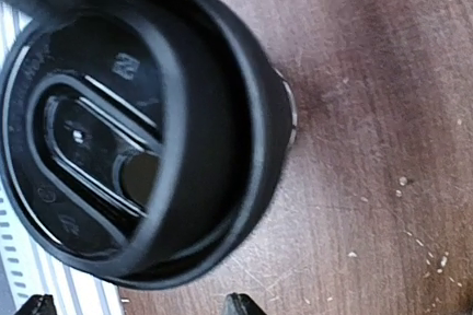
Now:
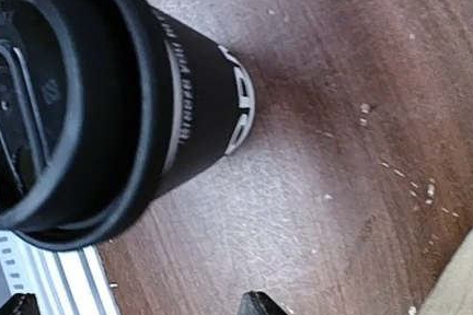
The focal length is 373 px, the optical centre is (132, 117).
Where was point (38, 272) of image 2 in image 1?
[44, 275]
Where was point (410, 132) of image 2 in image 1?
[437, 209]
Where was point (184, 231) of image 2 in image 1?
hidden
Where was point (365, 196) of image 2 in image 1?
[385, 258]
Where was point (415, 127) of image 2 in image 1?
[443, 205]
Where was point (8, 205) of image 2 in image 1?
moved
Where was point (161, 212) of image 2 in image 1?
hidden
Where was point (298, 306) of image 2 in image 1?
out of view
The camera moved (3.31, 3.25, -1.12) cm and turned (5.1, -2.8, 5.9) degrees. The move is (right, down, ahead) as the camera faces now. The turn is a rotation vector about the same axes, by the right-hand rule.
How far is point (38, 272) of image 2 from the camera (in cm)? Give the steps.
In image 1: (44, 275)
Lens distortion: too large to triangulate
Depth ≈ 28.0 cm
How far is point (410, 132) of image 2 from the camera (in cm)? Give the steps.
In image 1: (437, 209)
Lens distortion: too large to triangulate
Depth ≈ 13.0 cm
